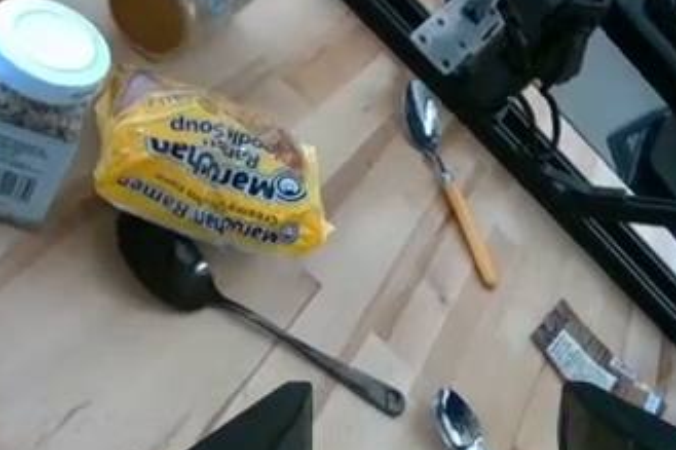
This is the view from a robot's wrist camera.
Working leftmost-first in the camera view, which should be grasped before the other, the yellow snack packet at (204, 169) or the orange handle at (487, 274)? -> the yellow snack packet
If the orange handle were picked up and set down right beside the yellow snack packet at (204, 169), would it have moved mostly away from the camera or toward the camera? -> toward the camera
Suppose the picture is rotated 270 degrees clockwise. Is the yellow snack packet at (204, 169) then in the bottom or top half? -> bottom
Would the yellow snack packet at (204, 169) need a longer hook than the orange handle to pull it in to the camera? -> no
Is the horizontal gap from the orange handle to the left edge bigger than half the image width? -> yes
